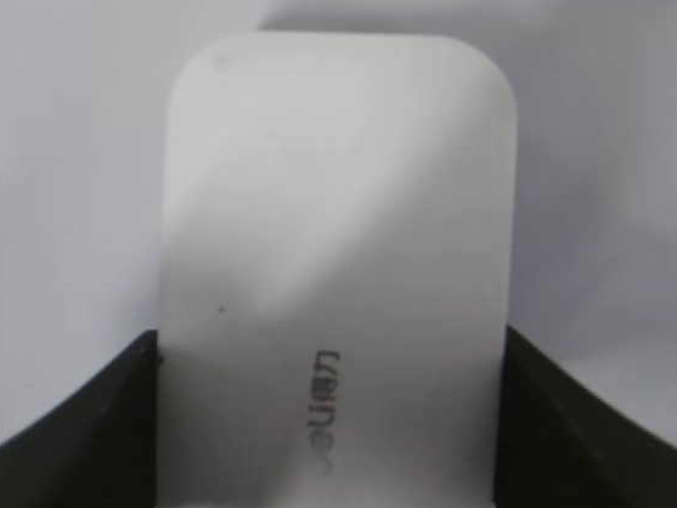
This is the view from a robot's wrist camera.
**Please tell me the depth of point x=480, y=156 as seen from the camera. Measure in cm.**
~10.5 centimeters

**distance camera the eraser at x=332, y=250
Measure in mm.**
~106 millimeters

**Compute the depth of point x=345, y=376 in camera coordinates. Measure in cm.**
~10.7 centimeters

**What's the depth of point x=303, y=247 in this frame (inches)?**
~4.2 inches

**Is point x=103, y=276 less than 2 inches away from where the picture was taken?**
no

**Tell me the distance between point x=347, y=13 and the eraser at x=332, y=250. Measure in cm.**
~5.9 centimeters

